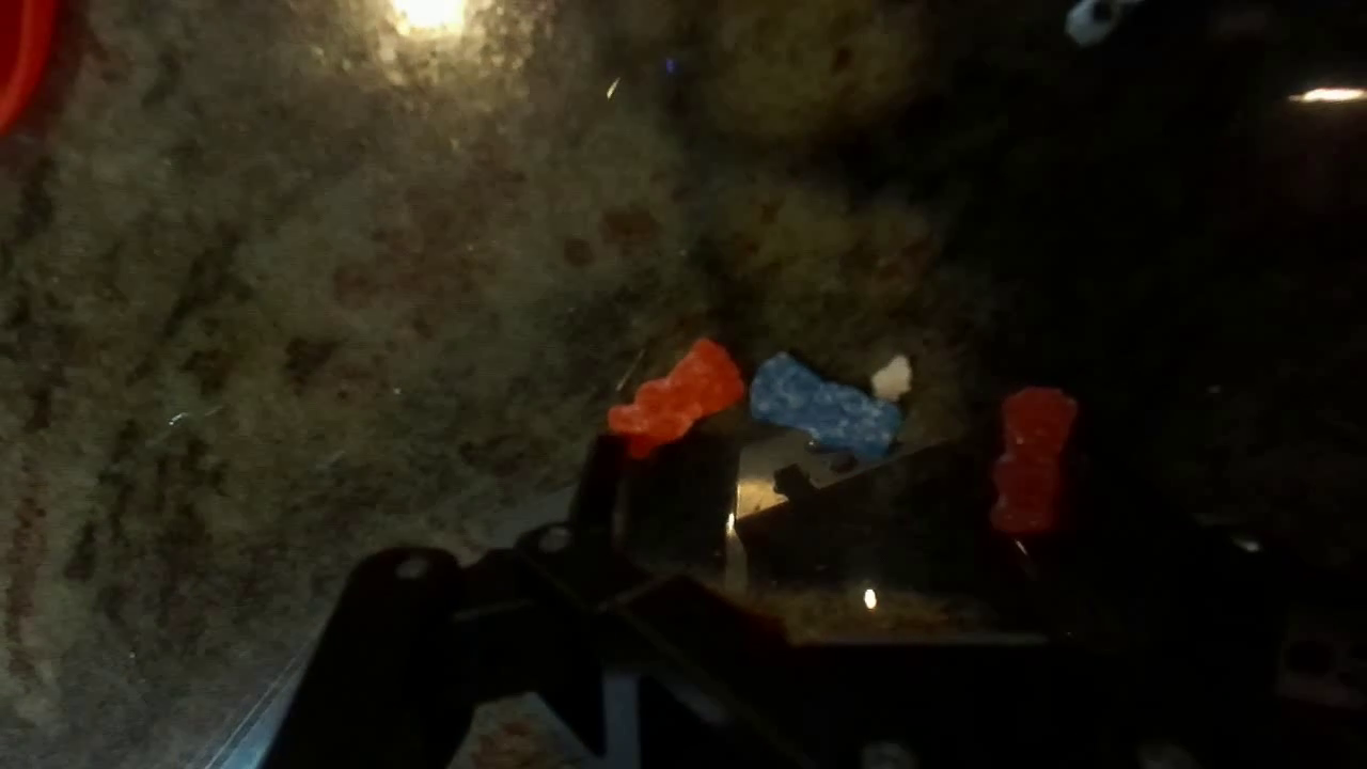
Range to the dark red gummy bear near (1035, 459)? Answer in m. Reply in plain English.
The dark red gummy bear near (1035, 459) lies at roughly 0.15 m from the camera.
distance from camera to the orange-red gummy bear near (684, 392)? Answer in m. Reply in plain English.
The orange-red gummy bear near (684, 392) is at a depth of 0.15 m.
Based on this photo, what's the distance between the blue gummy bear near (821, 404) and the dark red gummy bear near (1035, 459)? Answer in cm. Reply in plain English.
Between the blue gummy bear near (821, 404) and the dark red gummy bear near (1035, 459), the distance is 4 cm.
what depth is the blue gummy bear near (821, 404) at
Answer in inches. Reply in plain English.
In this image, the depth of the blue gummy bear near (821, 404) is roughly 6 in.
